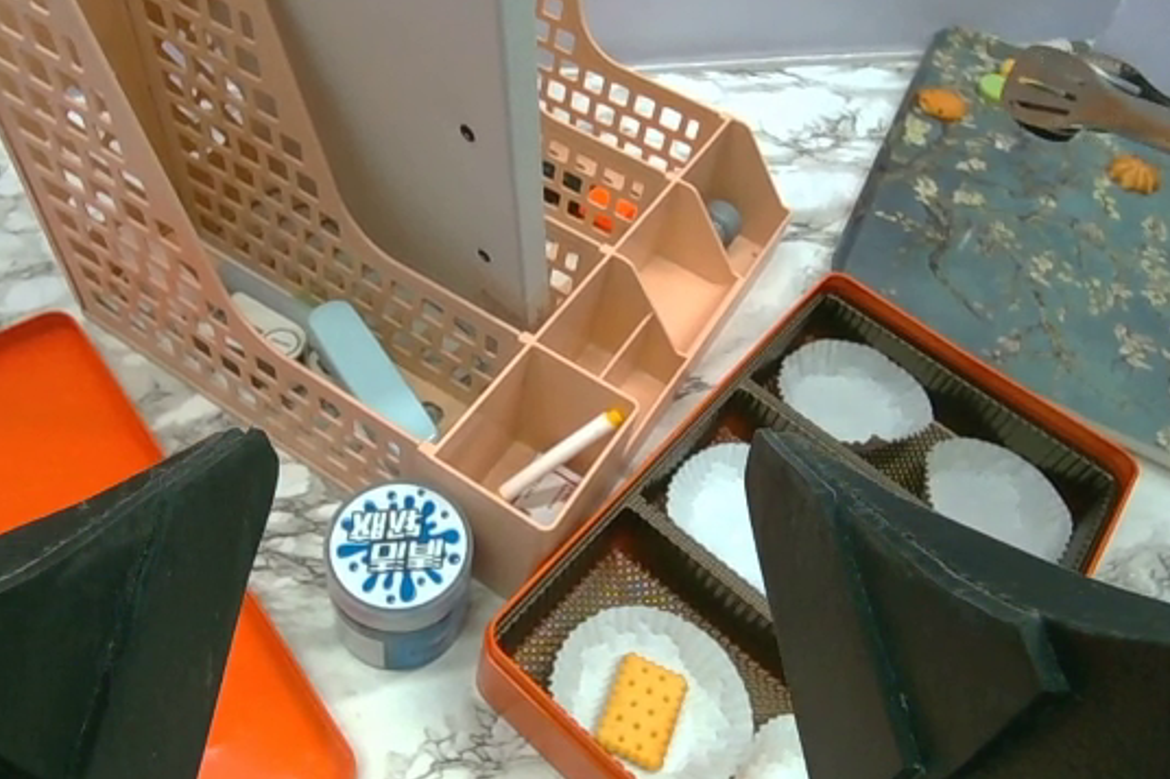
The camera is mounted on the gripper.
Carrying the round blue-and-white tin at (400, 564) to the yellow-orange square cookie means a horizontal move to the right in the frame.
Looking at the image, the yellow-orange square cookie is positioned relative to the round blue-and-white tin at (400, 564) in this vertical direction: down.
